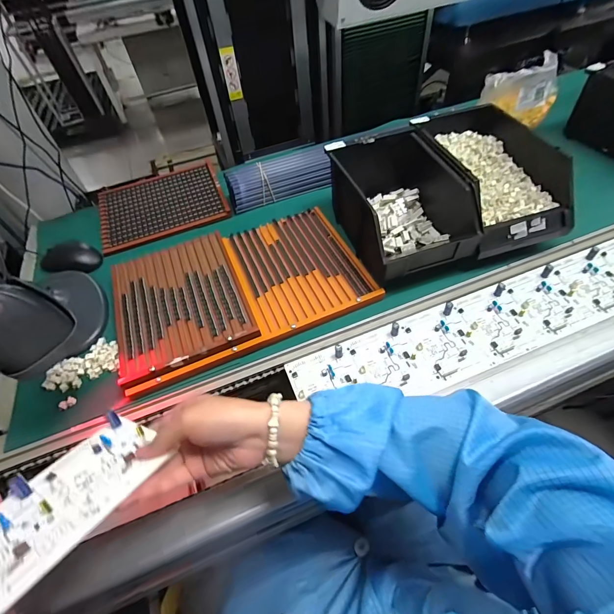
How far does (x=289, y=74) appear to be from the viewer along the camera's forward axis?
105.0 cm

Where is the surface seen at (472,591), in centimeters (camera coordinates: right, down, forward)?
(18.4, 31.7, 38.2)

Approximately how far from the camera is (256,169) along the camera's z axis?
627 mm

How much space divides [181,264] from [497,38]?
1296 millimetres

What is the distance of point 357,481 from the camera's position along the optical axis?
27.3 centimetres

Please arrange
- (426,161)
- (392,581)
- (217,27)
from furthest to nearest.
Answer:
1. (217,27)
2. (426,161)
3. (392,581)

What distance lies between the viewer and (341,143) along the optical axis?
558 millimetres

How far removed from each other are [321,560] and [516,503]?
0.297m

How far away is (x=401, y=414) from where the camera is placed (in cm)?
31.3

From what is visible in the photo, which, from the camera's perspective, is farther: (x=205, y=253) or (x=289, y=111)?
(x=289, y=111)

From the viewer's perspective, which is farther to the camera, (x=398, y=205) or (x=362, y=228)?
(x=398, y=205)

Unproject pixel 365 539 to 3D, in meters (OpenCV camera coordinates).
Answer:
(0.076, 0.305, 0.449)

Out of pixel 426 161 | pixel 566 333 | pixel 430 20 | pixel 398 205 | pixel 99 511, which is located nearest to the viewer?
pixel 99 511

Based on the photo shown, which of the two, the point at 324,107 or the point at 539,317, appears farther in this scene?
the point at 324,107

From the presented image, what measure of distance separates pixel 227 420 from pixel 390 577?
28.8 centimetres

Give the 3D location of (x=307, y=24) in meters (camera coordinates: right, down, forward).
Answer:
(0.001, -0.796, 0.967)

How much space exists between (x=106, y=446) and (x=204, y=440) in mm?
117

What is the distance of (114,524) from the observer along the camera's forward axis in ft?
0.876

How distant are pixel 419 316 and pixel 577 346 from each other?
20.9 centimetres

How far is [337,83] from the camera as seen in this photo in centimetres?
107.4

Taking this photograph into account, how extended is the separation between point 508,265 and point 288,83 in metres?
0.908

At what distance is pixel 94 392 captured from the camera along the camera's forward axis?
454mm

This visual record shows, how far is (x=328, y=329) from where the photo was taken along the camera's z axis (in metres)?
0.506
